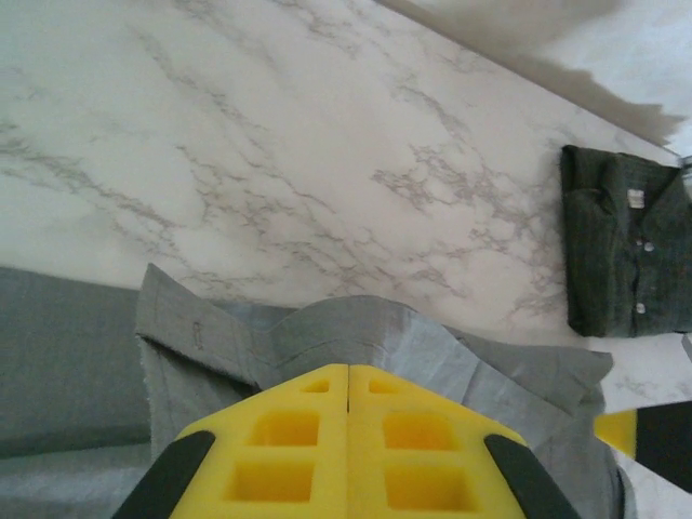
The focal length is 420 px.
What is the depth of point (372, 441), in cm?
6.3
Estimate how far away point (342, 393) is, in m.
0.077
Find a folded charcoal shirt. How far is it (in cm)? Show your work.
Position in the image: (622, 254)
Edges: (626, 154), (626, 336)
Span in pixels = 336 - 154 = 182 px
Physical span ≈ 21.9 cm
Depth = focal length × physical span / span in pixels = 420 × 21.9 / 182 = 50.5 cm
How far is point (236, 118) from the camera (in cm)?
30.3
